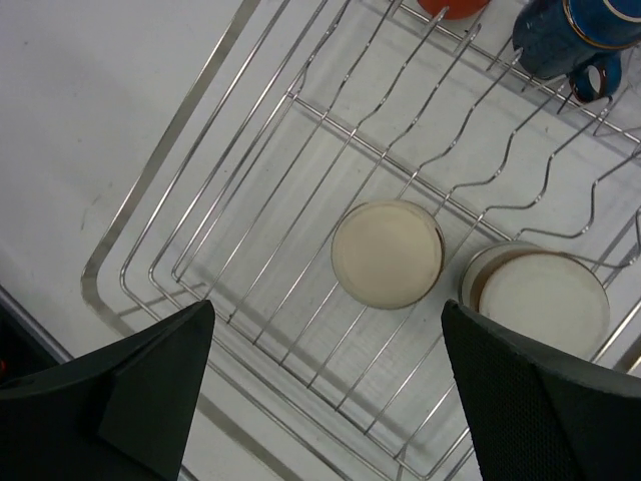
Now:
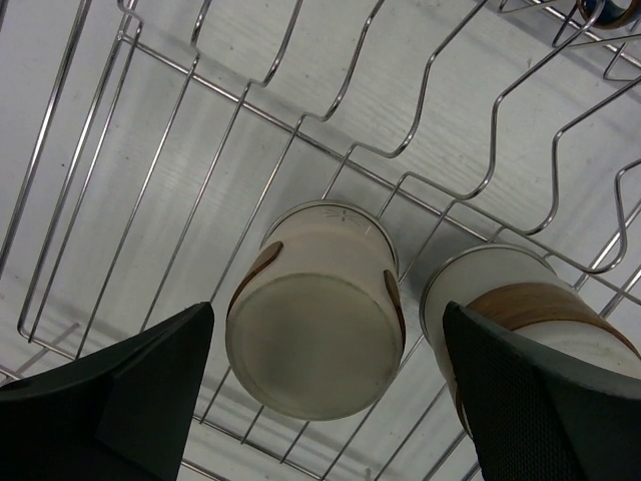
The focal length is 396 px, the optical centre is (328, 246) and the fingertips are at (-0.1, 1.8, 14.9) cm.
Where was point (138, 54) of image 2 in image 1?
[295, 104]
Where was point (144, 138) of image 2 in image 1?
[281, 158]
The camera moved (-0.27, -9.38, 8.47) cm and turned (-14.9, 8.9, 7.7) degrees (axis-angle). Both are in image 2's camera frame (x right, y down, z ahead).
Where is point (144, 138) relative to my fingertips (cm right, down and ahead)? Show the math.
In image 1: (281, 158)
Lens distortion: small
Corrected for the turn = (281, 158) rotated by (14.9, -8.9, -7.7) degrees = (188, 48)
Shift in y = 48 − 138 = -90 px
Pixels from centre = 48 − 246 = -198 px
Depth = (focal length × move down − pixels from centre × move ahead) / shift = (396 × (-9.38) − (-198) × 8.47) / (-90) = (-3714.48 − (-1677.06)) / (-90) = -2037.42 / (-90) = 22.6 cm
Right of the camera = (x − centre x) × depth / focal length = (144 − 328) × 22.6 / 396 = -10.5 cm
Down from the camera = (y − centre y) × depth / focal length = (138 − 246) × 22.6 / 396 = -6.2 cm
Offset = (right, down, depth) − fingertips = (-10.5, -6.2, 22.6) − (-0.1, 1.8, 14.9) = (-10.4, -8.0, 7.7) cm
Between the fingers? no
